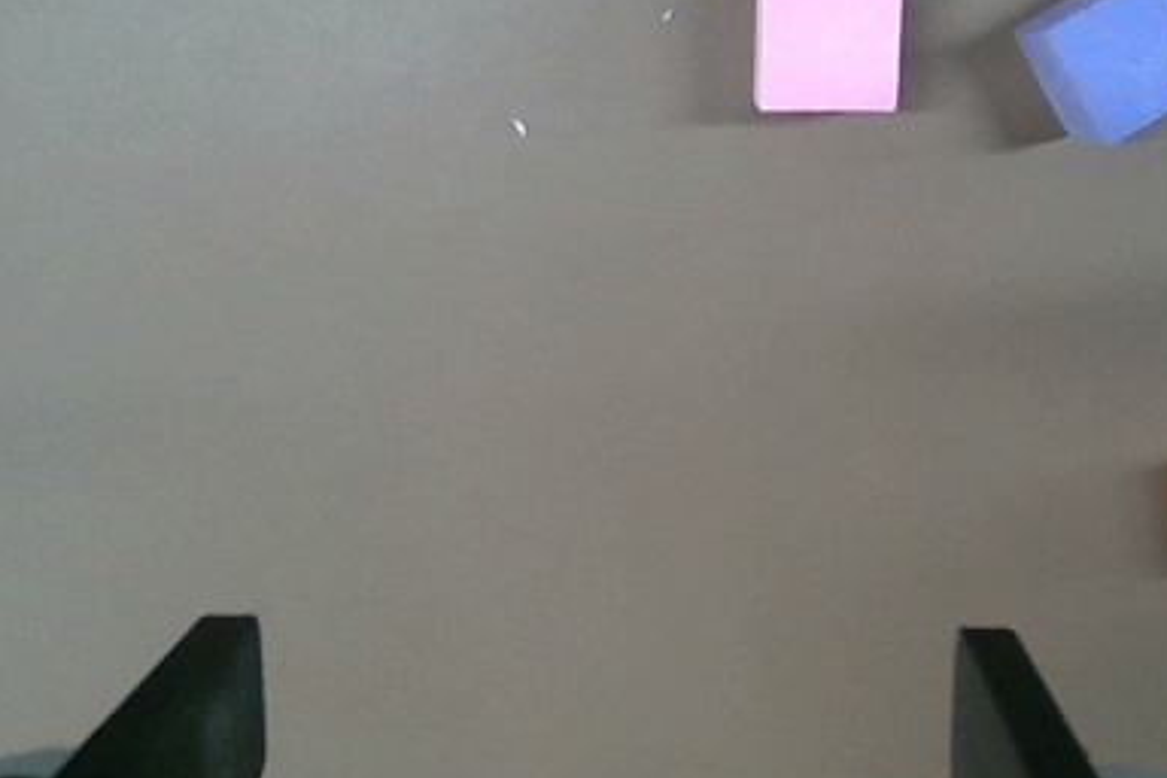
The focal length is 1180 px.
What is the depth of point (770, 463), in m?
0.598
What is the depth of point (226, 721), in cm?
13.9
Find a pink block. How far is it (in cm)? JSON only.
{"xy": [828, 16], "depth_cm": 50.2}
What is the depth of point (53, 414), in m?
0.603
